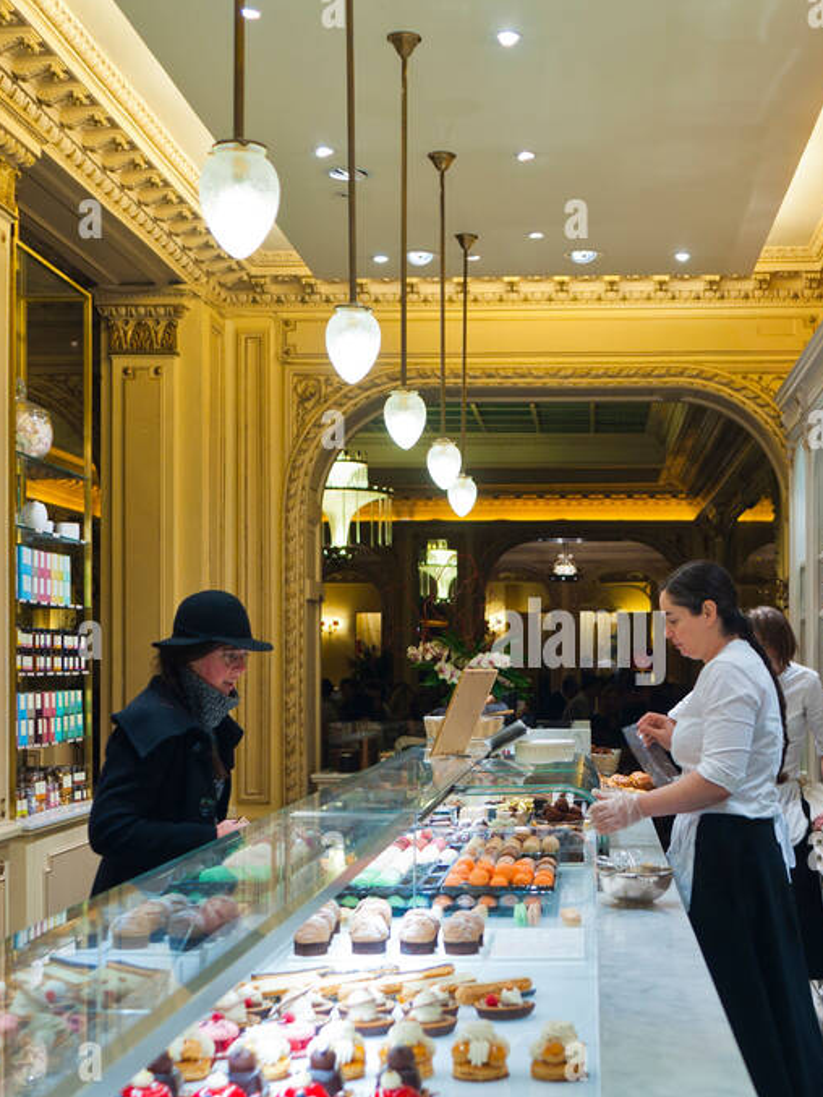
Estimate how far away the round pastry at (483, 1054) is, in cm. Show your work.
Edges: (480, 1019), (480, 1082)
Real size ≈ 8.9 cm
Size in the image = 1082 - 1019 = 63 px
Focal length ≈ 1280 px
Depth = focal length × real size / size in the image = 1280 × 8.9 / 63 = 180.8 cm
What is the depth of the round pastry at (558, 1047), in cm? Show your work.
Edges: (557, 1020), (557, 1082)
Real size ≈ 8.7 cm
Size in the image = 1082 - 1020 = 62 px
Depth = focal length × real size / size in the image = 1280 × 8.7 / 62 = 179.6 cm
